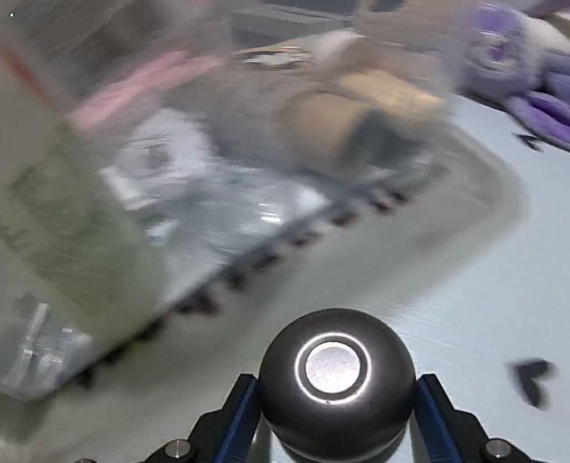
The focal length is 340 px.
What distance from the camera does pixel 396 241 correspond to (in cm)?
17.6

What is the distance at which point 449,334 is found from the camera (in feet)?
0.448

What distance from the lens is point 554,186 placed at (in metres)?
0.194

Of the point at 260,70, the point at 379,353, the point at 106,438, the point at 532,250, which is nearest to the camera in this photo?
the point at 379,353

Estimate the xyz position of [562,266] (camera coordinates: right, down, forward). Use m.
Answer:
(0.159, 0.013, 0.149)

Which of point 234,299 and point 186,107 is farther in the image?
point 186,107

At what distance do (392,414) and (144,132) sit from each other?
0.215 m

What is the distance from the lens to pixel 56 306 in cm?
11.3

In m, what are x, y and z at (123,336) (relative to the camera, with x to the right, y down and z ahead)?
(-0.079, 0.046, 0.146)

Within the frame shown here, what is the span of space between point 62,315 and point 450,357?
16.8cm

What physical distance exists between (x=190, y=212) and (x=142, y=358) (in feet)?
0.260

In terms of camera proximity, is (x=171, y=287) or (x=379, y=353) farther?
(x=171, y=287)

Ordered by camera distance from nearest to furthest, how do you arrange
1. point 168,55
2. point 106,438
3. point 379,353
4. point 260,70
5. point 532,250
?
1. point 379,353
2. point 106,438
3. point 532,250
4. point 260,70
5. point 168,55

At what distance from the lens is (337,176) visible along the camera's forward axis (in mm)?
171

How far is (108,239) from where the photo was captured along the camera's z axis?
0.115 metres

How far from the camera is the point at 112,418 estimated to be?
0.132 m

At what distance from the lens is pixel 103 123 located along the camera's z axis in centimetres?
19.4

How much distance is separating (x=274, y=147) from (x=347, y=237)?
63 mm

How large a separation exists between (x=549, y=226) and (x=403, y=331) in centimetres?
12.8

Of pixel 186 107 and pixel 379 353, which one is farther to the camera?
pixel 186 107

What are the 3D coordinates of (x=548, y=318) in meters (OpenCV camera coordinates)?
(0.132, 0.039, 0.131)

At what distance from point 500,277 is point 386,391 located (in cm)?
10.6

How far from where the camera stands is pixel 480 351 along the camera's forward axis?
0.420 ft
